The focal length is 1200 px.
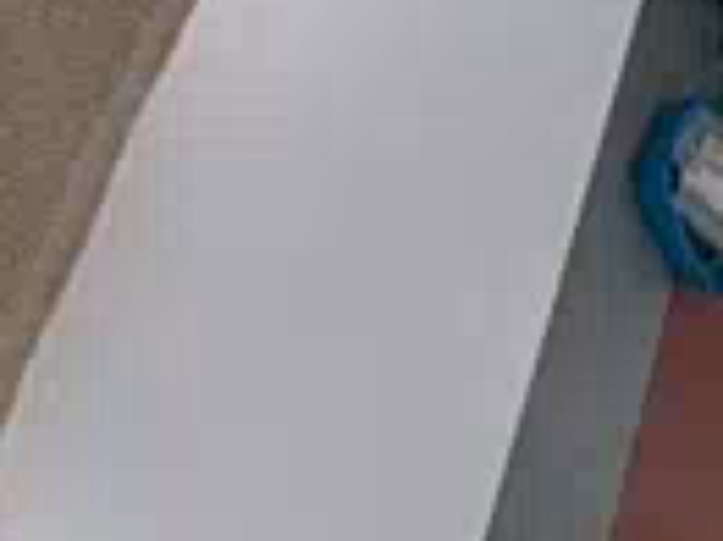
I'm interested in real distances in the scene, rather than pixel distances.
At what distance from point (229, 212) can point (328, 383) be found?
0.209 ft

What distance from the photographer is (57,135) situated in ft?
0.894

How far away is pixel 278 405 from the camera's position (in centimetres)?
34.1

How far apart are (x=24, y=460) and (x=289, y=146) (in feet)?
0.392

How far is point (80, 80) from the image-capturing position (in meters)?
0.276

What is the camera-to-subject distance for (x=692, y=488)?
234.8 cm

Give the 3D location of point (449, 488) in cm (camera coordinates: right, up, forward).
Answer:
(2.7, -7.2, 40.3)

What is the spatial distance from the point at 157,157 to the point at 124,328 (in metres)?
0.045

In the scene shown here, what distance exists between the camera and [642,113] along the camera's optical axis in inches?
84.17

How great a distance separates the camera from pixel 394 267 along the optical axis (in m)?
0.378

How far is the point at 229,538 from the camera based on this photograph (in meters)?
0.328

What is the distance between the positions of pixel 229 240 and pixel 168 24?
0.061 metres

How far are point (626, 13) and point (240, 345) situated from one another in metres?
0.230

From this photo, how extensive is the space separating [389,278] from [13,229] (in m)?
0.142

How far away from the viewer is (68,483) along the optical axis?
0.285 metres

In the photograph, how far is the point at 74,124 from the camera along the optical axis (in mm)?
276

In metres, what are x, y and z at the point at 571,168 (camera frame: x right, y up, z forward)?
(0.072, 0.036, 0.450)

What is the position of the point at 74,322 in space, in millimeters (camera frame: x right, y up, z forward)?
(-70, -13, 285)
